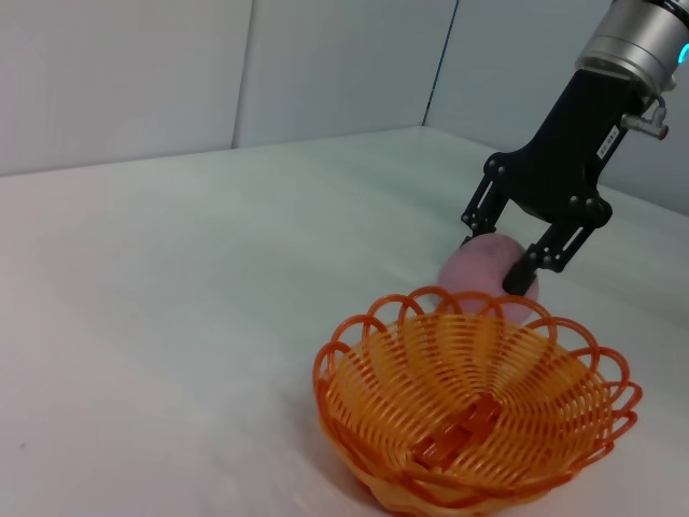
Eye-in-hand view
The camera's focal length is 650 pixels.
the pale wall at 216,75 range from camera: 59 centimeters.
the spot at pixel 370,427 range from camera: 29 centimeters.
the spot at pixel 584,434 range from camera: 29 centimeters.
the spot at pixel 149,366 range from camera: 31 centimeters.
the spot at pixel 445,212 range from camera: 60 centimeters.
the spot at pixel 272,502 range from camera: 25 centimeters.
